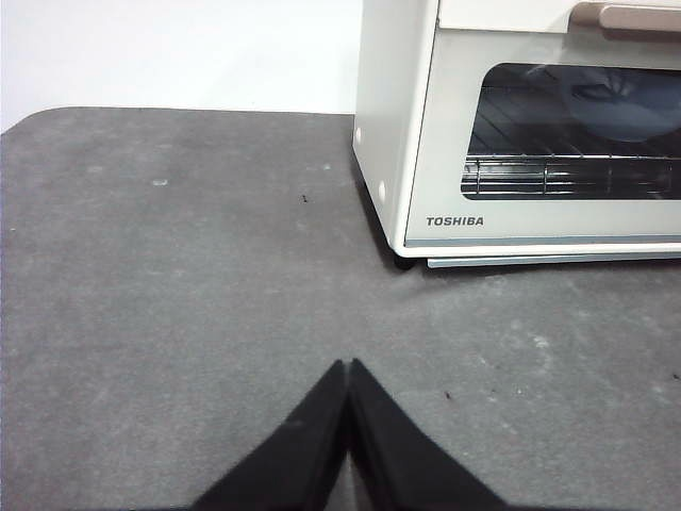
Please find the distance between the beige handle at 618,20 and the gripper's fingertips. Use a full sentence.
The separation between the fingertips and the beige handle at 618,20 measures 234 mm.
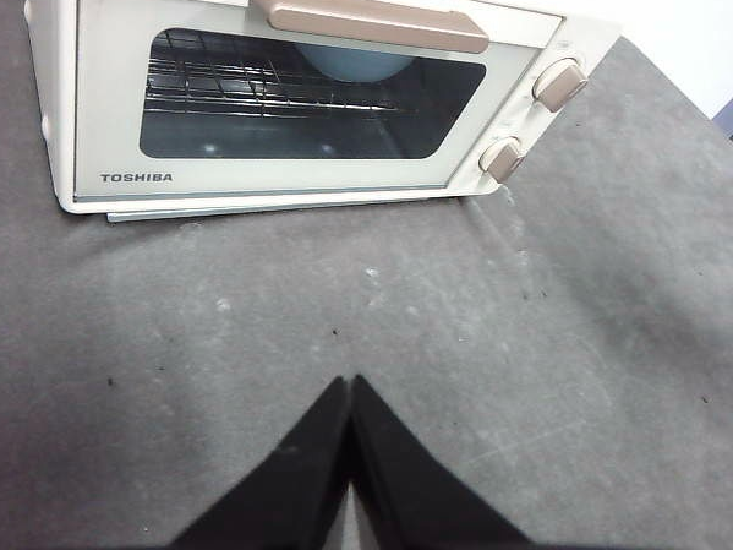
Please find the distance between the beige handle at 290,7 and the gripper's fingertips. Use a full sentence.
The separation between the fingertips and the beige handle at 290,7 measures 194 mm.
